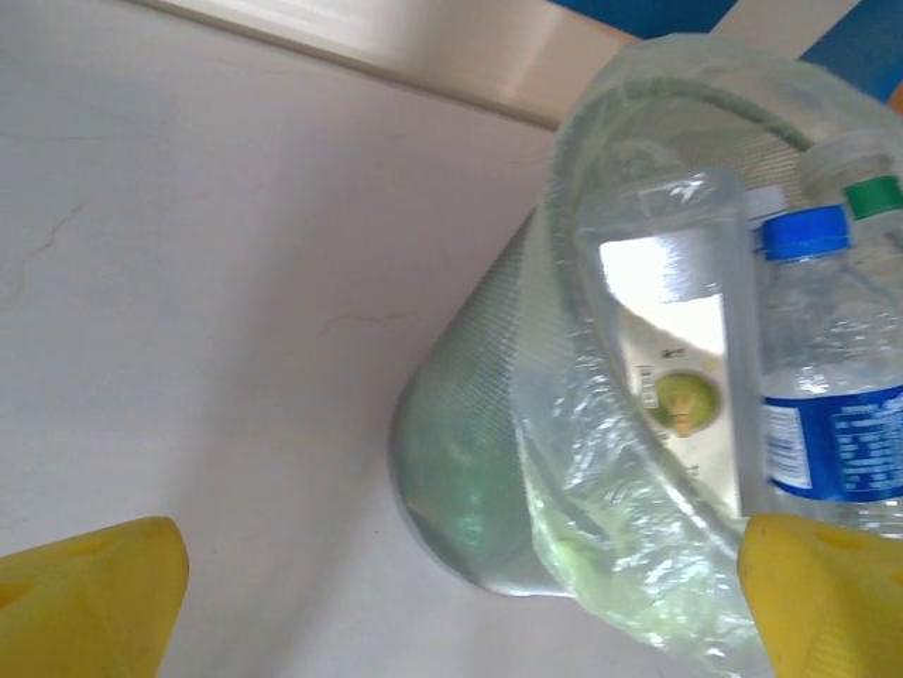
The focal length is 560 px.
Question: Treated as a south-up map, would the blue-capped bottle at (x=833, y=349) lie to the south of the blue cap at (x=813, y=232)?
Answer: no

Question: Going by the picture, should the blue cap at (x=813, y=232) be shifted left or right to make it less off-centre?
Answer: left

